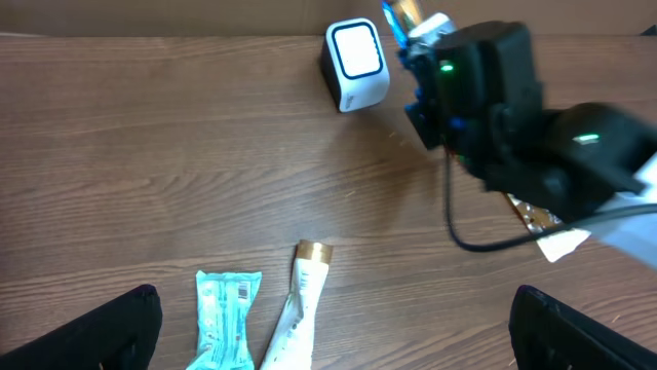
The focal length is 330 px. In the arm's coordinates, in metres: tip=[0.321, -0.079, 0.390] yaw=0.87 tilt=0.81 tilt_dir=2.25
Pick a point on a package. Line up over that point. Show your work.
Package: at (227, 291)
Going straight down, the gripper lands at: (272, 302)
Offset right in the picture ~ -0.061 m
Offset up in the picture ~ 0.014 m
Picture right, in the arm's axes = (cos(yaw), sin(yaw)) = (cos(0.87), sin(0.87)) = (0.645, 0.764)
Picture up, in the arm's axes = (-sin(yaw), cos(yaw)) = (-0.764, 0.645)
Move = offset right * picture right + offset up * picture up = -0.061 * (0.645, 0.764) + 0.014 * (-0.764, 0.645) = (-0.050, -0.038) m
Target = tip + move = (0.321, -0.079) + (-0.050, -0.038) = (0.271, -0.117) m
Distance to move = sqrt((-0.050)**2 + (-0.038)**2) = 0.063 m
Lined up to begin with (within 0.02 m)? 0.063 >= 0.02, so no
